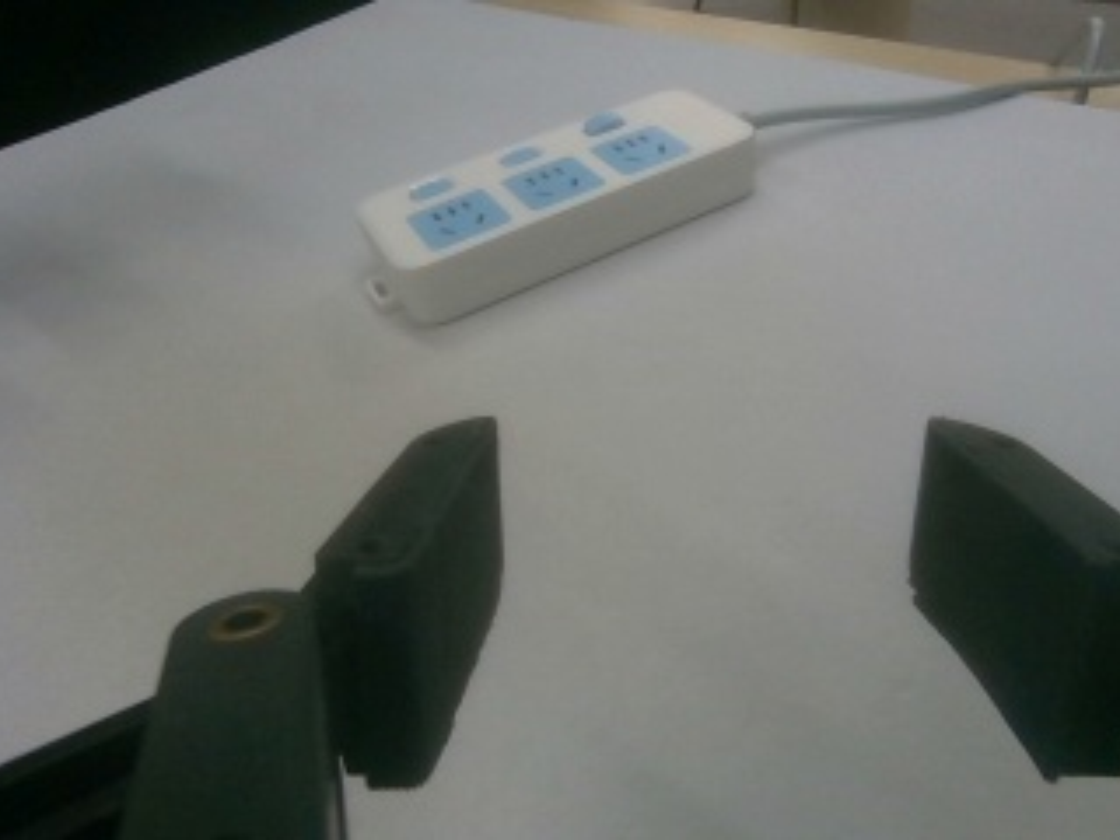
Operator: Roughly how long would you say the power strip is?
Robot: 0.161 metres
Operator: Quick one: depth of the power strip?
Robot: 0.290 metres
